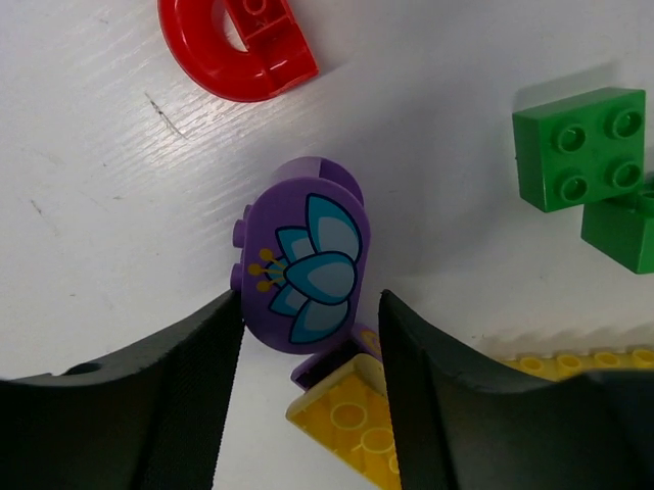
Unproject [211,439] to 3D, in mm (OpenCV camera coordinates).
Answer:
(-32, 53, 110)

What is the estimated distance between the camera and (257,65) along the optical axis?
0.12 meters

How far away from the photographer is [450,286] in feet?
0.54

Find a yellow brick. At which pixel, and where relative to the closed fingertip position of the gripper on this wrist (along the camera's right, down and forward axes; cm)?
(359, 424), offset (1.8, 4.4, -1.1)

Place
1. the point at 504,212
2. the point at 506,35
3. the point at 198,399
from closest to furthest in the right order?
the point at 198,399 → the point at 506,35 → the point at 504,212

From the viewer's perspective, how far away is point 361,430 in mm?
140

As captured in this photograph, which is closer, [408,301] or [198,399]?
[198,399]

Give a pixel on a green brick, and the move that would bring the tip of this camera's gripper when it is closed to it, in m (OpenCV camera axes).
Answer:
(579, 146), offset (0.083, -0.048, -0.029)

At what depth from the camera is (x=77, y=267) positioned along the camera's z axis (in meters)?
0.16

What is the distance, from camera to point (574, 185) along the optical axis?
12.7 cm

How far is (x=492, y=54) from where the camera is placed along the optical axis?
129 millimetres

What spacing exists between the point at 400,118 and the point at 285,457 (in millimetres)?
174

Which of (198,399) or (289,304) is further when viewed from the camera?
(289,304)

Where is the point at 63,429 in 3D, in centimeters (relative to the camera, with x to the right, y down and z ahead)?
(-3.5, 2.4, 5.2)

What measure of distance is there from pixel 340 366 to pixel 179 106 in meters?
0.11

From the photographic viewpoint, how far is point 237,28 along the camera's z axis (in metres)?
0.11

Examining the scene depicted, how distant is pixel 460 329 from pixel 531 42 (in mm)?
111

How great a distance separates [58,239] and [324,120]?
0.379 feet

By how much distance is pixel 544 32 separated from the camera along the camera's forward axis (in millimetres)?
126
